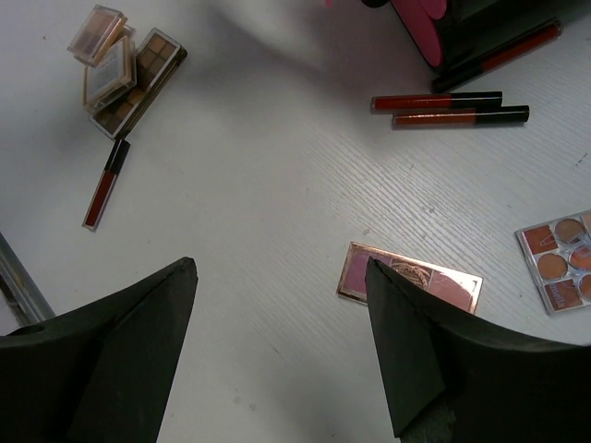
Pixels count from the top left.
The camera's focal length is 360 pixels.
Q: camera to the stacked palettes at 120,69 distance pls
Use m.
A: 0.385 m
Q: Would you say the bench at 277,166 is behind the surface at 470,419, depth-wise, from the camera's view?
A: Yes
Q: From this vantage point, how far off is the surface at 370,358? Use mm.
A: 292 mm
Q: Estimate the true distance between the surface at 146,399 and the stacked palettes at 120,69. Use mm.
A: 387 mm
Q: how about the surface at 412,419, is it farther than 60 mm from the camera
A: Yes
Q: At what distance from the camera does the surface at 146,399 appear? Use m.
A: 0.100 m
